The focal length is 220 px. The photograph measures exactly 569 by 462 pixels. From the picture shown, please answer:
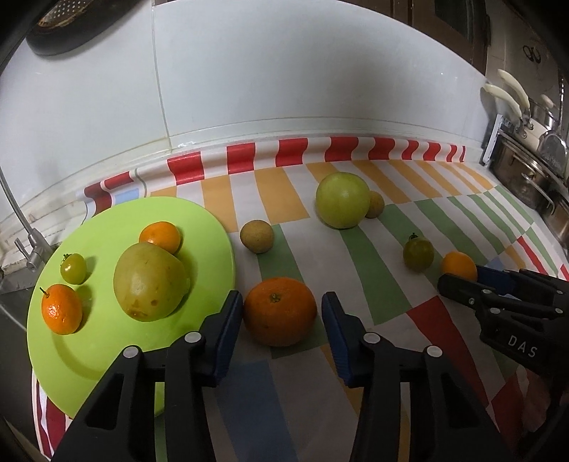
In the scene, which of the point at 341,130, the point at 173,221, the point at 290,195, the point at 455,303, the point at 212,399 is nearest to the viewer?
the point at 212,399

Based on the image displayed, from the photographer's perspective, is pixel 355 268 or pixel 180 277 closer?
pixel 180 277

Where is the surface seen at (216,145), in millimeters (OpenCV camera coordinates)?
(-79, -117, 237)

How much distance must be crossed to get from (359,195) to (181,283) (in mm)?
147

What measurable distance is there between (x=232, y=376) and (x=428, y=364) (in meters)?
0.10

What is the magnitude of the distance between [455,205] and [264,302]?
0.29 m

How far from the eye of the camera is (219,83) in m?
0.20

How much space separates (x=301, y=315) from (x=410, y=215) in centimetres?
18.0

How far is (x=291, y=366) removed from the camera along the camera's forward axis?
11.2 centimetres

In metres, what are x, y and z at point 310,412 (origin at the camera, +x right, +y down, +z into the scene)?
(0.016, 0.093, 0.092)

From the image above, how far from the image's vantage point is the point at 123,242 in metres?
0.17

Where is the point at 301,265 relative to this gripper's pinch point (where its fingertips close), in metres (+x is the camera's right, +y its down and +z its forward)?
(0.015, -0.017, 0.034)

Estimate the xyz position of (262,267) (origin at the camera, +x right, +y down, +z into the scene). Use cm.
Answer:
(-1.4, 2.0, 16.2)

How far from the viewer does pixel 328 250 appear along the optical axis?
0.573 ft

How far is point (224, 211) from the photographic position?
8.28 inches

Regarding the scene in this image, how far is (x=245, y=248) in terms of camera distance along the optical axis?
17.6 cm

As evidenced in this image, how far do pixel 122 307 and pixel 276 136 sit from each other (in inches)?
9.63

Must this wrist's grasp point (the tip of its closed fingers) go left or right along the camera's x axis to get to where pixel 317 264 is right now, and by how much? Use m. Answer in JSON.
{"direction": "right", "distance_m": 0.027}

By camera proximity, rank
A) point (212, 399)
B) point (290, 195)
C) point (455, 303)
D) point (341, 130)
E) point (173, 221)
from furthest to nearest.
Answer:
point (341, 130) > point (290, 195) > point (173, 221) > point (455, 303) > point (212, 399)

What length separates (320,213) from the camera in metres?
0.18

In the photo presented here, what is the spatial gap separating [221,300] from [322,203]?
0.11 meters

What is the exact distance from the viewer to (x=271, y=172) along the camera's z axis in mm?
262

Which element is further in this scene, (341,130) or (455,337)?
(341,130)

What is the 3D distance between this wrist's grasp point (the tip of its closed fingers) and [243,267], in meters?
0.05

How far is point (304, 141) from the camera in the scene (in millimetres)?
253

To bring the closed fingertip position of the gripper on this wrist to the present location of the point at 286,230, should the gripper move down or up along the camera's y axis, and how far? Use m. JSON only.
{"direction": "up", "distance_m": 0.044}

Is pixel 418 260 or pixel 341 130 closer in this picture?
pixel 418 260
